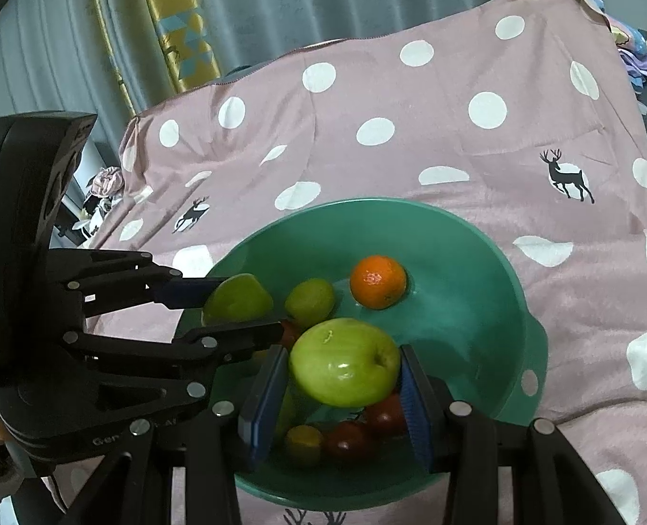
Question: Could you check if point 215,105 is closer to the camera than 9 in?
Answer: No.

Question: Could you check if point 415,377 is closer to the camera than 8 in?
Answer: Yes.

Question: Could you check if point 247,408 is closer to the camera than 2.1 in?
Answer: No.

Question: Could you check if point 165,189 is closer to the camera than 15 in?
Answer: No.

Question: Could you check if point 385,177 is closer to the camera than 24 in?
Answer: Yes.

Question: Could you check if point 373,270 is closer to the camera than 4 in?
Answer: No.

